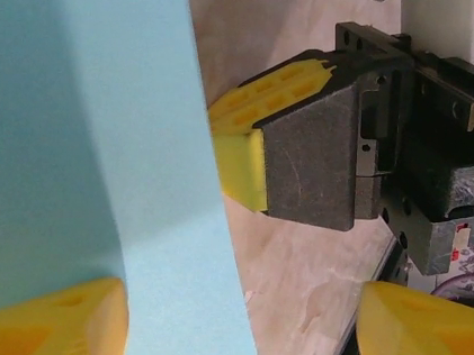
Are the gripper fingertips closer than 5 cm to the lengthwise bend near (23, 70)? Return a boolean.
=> false
